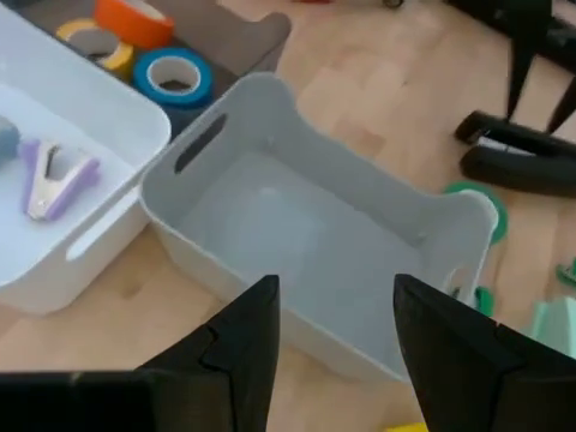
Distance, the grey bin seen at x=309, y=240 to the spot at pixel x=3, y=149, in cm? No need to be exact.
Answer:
around 23 centimeters
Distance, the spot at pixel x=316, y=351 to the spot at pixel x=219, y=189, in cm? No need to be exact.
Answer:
around 15 centimeters
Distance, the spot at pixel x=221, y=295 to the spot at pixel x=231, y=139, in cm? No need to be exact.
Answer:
around 12 centimeters
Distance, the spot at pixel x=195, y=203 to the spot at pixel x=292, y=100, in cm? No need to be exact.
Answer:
around 10 centimeters
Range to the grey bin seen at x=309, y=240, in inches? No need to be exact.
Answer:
around 12 inches
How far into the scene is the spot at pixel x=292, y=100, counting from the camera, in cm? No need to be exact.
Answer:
around 28 centimeters
